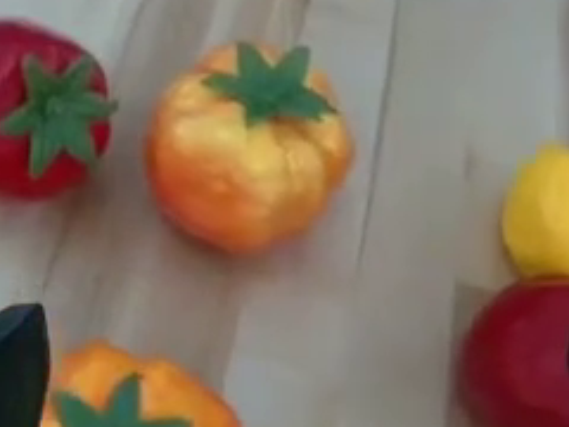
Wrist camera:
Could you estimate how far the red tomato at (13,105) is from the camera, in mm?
~256 millimeters
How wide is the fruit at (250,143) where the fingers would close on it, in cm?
~7.4 centimeters
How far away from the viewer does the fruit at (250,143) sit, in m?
~0.266 meters
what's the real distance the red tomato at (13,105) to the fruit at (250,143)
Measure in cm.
~8.1 centimeters
